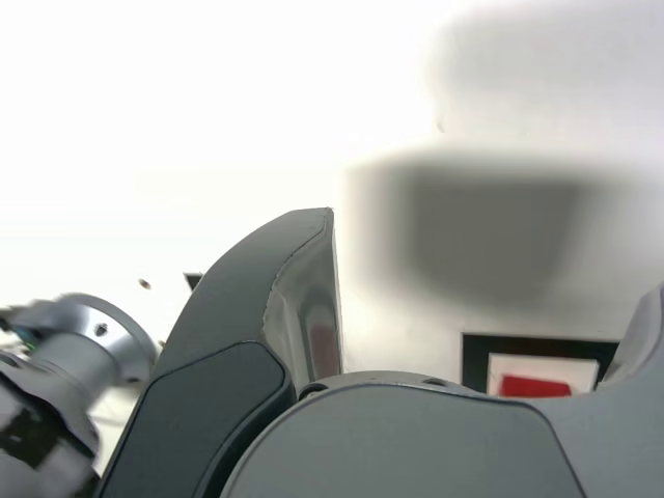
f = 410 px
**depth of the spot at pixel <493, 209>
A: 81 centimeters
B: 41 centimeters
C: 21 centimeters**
C

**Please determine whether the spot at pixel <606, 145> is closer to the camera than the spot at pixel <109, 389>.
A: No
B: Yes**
B

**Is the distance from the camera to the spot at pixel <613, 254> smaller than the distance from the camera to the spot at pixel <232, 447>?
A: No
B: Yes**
A

